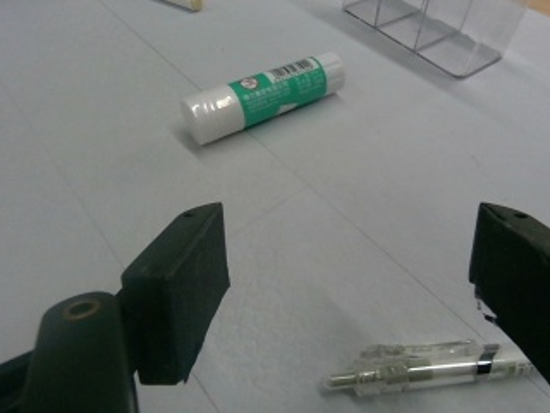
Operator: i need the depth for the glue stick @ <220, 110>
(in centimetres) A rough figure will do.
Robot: 19cm
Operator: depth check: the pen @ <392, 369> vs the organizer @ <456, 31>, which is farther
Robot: the organizer
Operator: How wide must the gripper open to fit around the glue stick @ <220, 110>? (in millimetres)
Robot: 23mm
